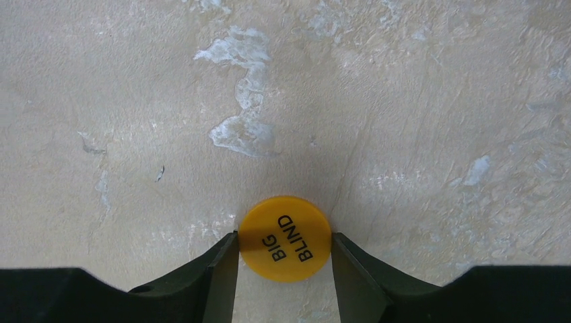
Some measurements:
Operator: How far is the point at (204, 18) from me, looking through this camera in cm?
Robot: Around 12.7cm
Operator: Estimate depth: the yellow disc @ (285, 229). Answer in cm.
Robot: Around 14.4cm
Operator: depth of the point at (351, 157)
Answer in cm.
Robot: Around 14.1cm
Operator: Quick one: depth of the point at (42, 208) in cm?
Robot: Around 15.6cm
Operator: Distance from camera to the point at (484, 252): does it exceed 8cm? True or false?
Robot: True
